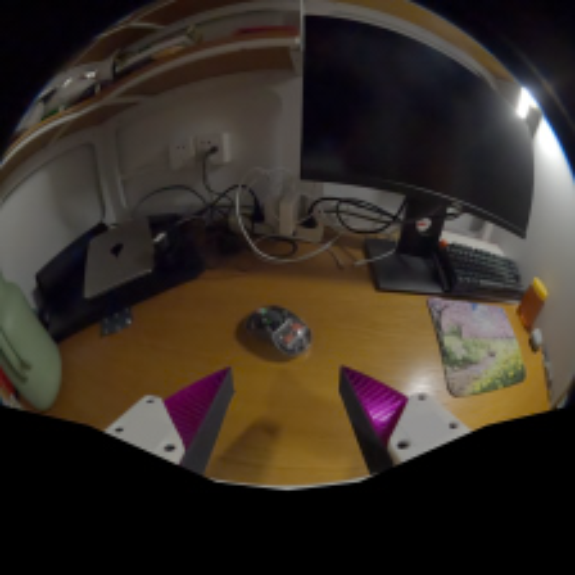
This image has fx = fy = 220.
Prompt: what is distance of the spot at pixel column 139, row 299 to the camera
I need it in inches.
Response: 13.8in

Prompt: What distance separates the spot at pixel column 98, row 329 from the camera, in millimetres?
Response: 293mm

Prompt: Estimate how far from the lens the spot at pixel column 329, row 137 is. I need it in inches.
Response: 10.3in

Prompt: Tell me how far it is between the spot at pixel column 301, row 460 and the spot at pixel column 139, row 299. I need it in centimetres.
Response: 37.1cm

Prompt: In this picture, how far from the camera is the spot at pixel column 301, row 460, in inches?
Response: 7.2in

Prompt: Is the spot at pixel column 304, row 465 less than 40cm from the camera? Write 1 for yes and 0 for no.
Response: 1

